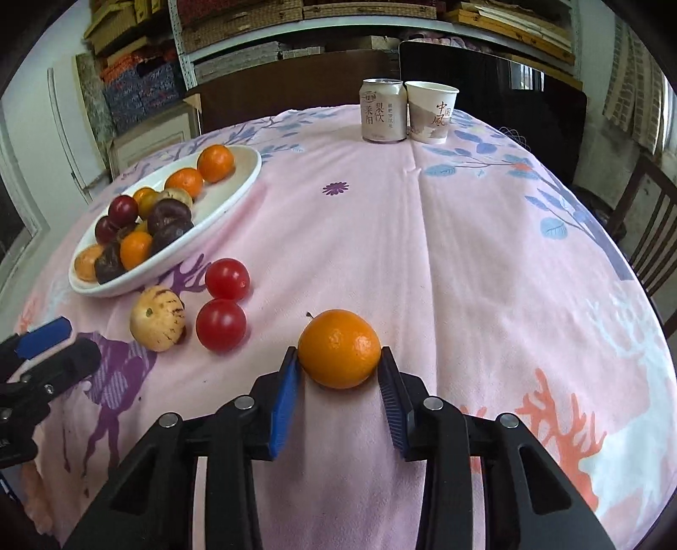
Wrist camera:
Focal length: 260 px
Out of the pale striped fruit at (157, 317) and the drink can at (381, 110), closest to the camera is the pale striped fruit.
Out of the orange at (339, 347) and the paper cup at (431, 110), the one further from the camera is the paper cup.
The orange at (339, 347) measures 37 mm across.
